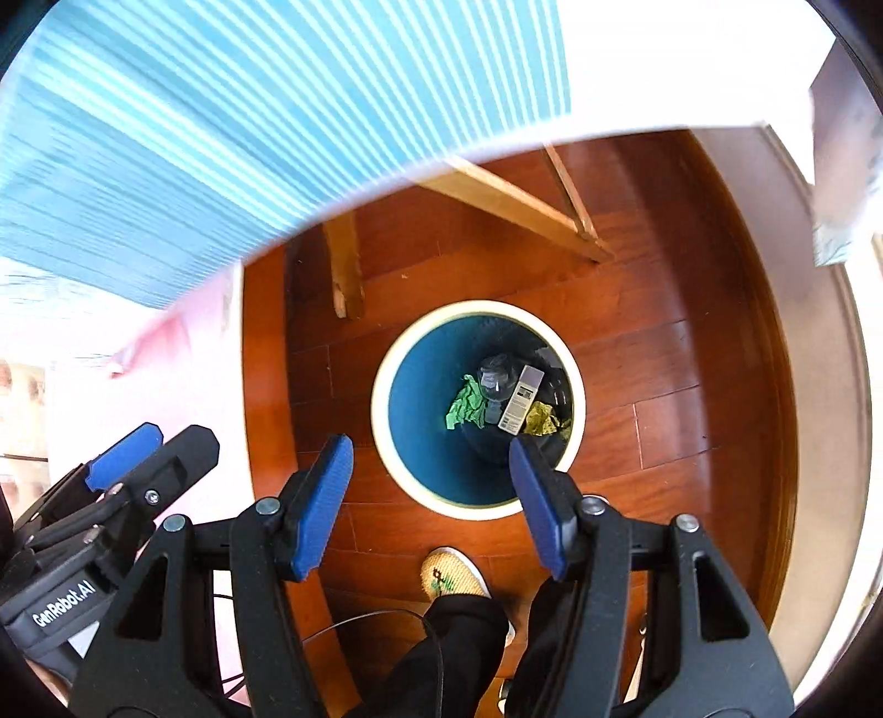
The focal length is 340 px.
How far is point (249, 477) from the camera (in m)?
0.44
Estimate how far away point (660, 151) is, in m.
0.53
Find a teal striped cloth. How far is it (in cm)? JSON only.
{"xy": [248, 111], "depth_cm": 6.4}
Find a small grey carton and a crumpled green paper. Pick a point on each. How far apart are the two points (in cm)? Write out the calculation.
Small grey carton: at (522, 398), depth: about 54.3 cm
Crumpled green paper: at (462, 404), depth: about 58.2 cm
Difference in the image plane: about 9.8 cm
Depth difference = 58.2 - 54.3 = 3.9 cm
Distance = sqrt(difference in the image plane^2 + depth difference^2) = sqrt(9.8^2 + 3.9^2) = 10.5 cm
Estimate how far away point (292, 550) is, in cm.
6.1
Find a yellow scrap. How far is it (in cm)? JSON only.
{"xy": [541, 417], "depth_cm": 53.2}
